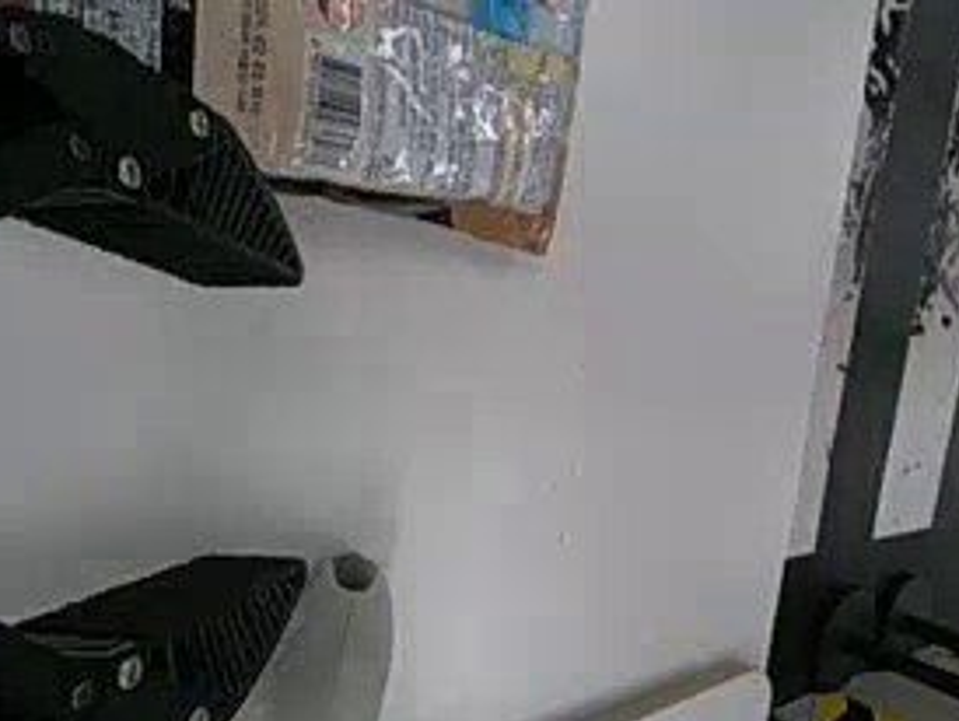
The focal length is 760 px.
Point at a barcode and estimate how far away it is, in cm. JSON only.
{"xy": [337, 75], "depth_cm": 23.5}
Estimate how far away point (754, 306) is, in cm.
46.2
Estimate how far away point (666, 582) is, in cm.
45.6
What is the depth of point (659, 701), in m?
0.457
